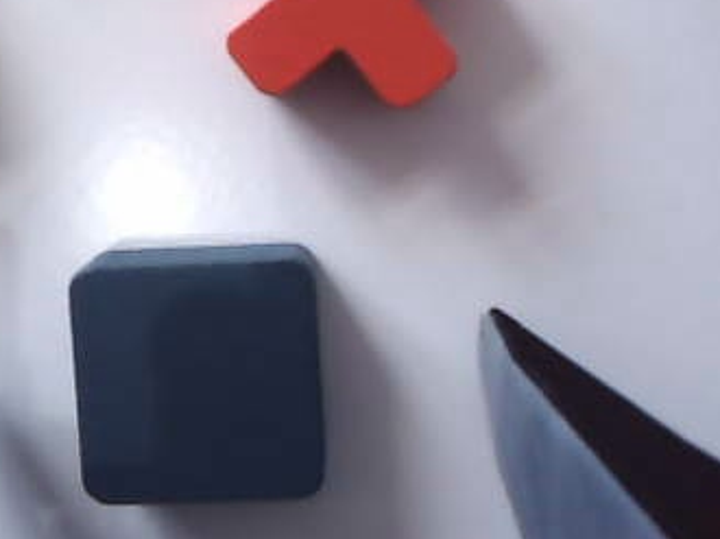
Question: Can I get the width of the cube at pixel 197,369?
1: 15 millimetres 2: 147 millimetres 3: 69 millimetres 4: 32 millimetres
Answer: 4

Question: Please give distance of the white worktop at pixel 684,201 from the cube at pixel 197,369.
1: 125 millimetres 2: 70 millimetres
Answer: 2

